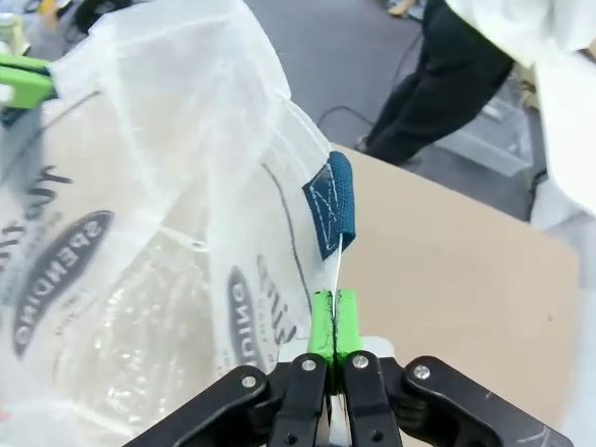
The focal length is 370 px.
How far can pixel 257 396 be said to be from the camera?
0.09m

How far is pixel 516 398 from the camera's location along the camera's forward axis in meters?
0.43

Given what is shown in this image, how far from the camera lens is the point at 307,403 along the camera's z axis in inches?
3.45

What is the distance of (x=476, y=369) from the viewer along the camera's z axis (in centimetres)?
43.5

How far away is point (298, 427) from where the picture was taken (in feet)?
0.26

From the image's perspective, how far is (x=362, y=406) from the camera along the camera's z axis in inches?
3.33

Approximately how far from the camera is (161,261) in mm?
343
